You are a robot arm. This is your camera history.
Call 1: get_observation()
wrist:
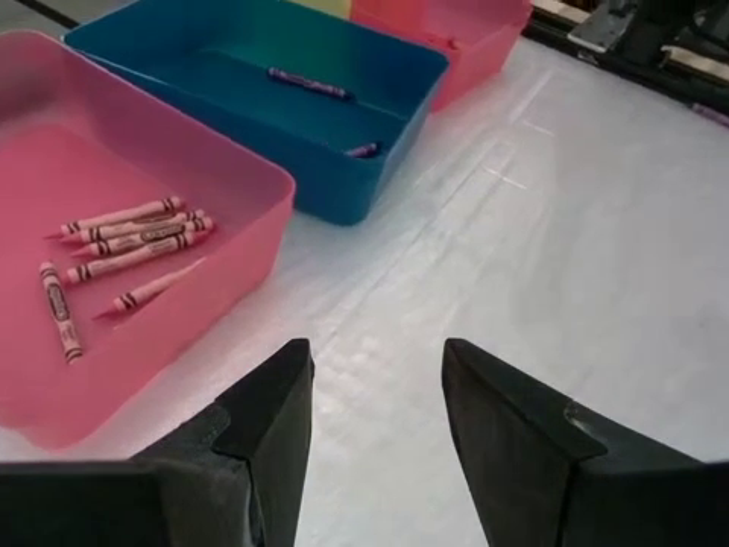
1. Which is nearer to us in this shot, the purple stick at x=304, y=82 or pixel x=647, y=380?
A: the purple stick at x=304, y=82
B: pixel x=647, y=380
B
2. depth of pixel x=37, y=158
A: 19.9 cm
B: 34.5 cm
B
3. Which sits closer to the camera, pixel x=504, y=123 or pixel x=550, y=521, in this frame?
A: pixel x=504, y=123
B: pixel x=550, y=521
B
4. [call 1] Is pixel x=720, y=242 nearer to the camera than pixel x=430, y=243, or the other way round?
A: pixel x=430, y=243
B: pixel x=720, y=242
A
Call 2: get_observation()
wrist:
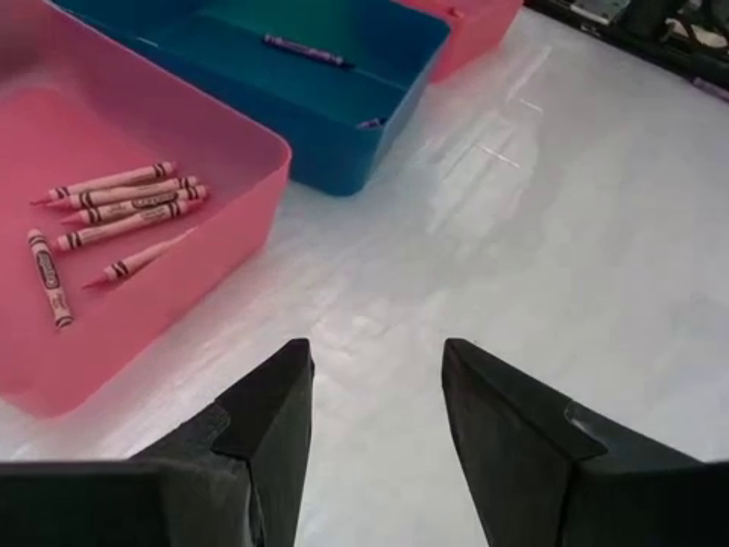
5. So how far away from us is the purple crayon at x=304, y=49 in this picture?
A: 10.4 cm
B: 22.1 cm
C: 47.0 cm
C
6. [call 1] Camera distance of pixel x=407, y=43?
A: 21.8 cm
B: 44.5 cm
B
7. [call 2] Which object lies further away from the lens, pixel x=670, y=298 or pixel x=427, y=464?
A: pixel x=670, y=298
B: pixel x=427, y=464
A
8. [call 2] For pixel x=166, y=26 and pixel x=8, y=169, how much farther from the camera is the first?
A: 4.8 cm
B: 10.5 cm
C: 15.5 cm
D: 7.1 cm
C
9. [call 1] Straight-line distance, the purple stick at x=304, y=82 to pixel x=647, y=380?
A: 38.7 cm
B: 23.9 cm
A
